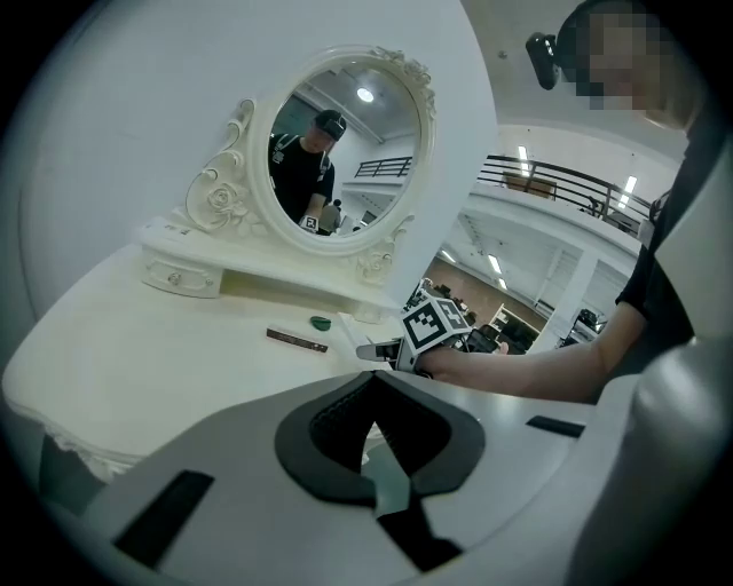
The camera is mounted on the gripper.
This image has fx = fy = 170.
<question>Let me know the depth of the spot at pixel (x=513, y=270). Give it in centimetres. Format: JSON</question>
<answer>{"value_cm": 373.5}</answer>
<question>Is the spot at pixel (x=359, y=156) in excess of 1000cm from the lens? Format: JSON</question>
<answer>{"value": false}</answer>
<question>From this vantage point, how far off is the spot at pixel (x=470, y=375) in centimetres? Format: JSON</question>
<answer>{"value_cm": 20.2}</answer>
